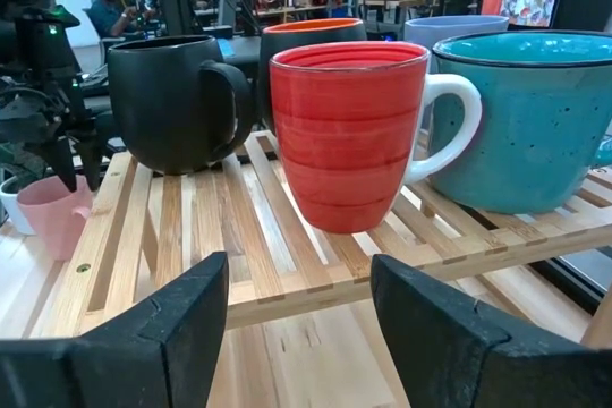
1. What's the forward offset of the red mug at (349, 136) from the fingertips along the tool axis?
9.8 cm.
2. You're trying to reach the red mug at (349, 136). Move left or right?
That's right.
